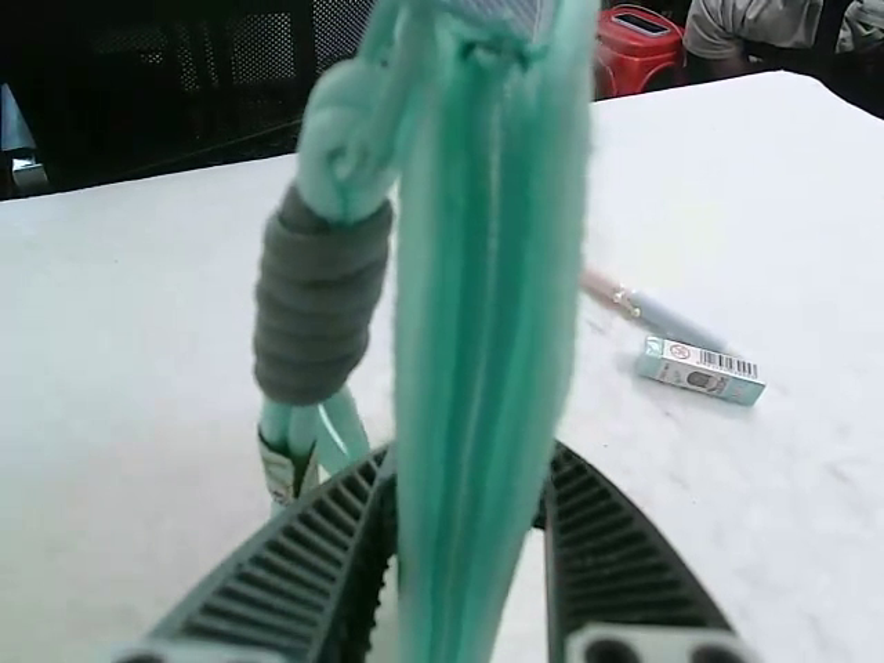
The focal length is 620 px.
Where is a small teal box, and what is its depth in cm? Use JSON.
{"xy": [700, 370], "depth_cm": 31.5}
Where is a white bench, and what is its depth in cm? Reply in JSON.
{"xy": [140, 347], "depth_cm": 31.6}
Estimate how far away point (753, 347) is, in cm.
34.1
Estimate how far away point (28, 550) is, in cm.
24.2
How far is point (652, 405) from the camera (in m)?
0.312
